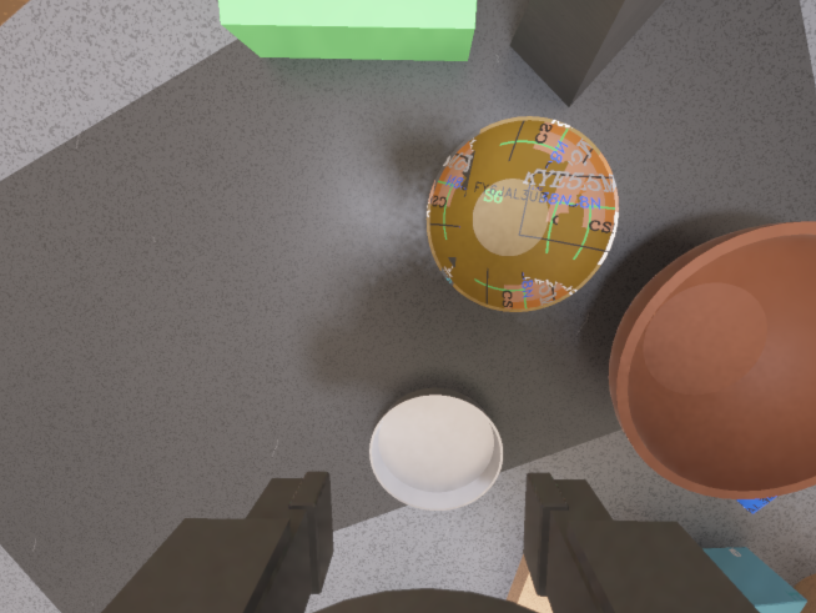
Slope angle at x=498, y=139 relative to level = 55 deg
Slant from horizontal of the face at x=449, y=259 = 55 deg
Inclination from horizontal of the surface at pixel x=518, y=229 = 0 deg
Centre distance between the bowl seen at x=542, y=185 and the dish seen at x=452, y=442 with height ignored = 131 mm
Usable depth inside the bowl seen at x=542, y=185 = 26 mm
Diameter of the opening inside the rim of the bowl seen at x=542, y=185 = 78 mm
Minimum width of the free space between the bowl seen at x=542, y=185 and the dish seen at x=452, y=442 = 57 mm
